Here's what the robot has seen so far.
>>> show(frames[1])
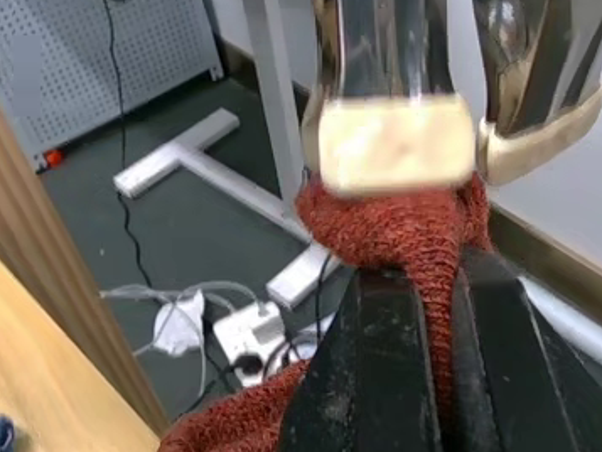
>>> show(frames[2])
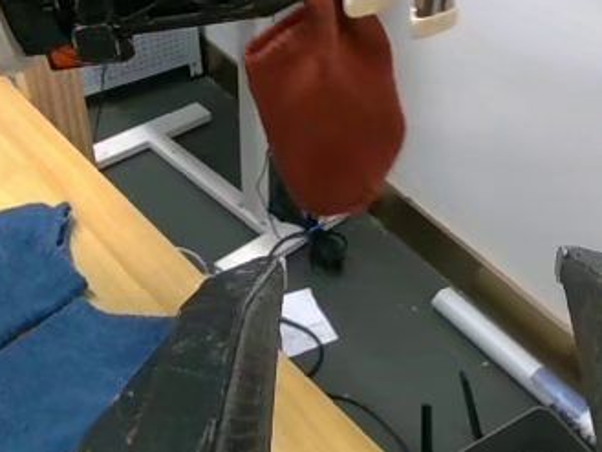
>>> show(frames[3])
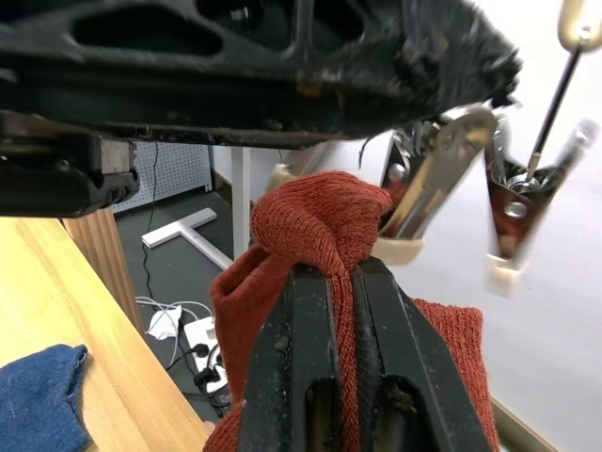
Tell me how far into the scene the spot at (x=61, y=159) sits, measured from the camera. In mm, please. ~80 millimetres.
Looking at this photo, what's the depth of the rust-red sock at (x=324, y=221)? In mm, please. ~93 millimetres.
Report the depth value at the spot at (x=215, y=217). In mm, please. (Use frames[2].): ~1373 millimetres.
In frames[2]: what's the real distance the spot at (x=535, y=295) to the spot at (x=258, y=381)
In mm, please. ~1114 millimetres.
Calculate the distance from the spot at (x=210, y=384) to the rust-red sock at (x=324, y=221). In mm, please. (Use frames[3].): ~946 millimetres.
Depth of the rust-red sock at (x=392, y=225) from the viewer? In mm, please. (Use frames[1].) ~88 millimetres.
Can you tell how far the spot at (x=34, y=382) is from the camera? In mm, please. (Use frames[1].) ~302 millimetres.
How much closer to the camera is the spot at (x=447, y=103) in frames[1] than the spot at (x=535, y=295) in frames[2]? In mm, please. 1028 millimetres.
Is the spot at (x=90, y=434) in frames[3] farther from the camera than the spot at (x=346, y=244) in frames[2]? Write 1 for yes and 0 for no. 0
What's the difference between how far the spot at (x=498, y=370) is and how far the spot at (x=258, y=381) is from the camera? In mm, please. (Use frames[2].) ~1022 millimetres.
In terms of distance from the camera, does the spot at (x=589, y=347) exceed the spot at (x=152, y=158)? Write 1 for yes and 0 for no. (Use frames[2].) 0
